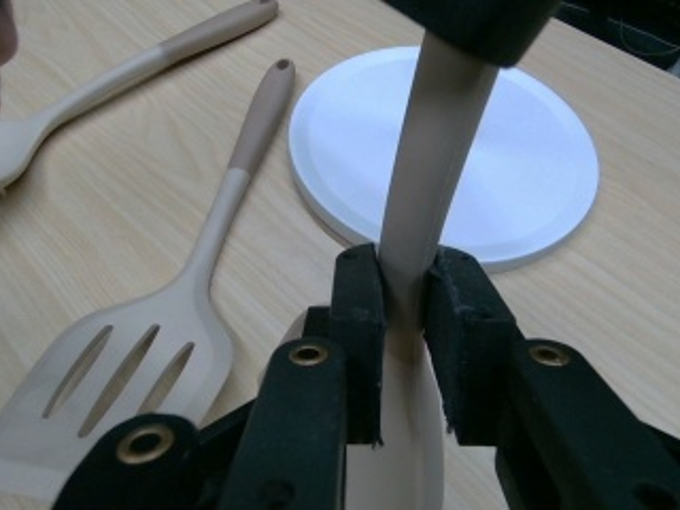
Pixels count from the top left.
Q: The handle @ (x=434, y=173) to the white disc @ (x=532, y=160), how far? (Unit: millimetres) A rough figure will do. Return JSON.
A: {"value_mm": 262}
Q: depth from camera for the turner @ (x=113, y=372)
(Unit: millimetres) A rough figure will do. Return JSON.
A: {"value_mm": 197}
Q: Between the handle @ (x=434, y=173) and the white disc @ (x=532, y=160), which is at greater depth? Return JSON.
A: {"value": "white disc"}
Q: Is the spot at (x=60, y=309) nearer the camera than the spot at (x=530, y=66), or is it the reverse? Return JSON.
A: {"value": "spot at (x=60, y=309)"}
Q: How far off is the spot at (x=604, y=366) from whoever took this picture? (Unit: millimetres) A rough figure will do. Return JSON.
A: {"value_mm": 234}
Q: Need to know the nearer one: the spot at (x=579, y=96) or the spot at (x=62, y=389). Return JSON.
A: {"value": "spot at (x=62, y=389)"}
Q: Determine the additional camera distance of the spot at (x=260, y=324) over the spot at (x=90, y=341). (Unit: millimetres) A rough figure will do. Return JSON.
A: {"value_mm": 35}
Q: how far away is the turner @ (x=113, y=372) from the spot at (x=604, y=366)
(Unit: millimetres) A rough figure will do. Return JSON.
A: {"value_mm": 236}
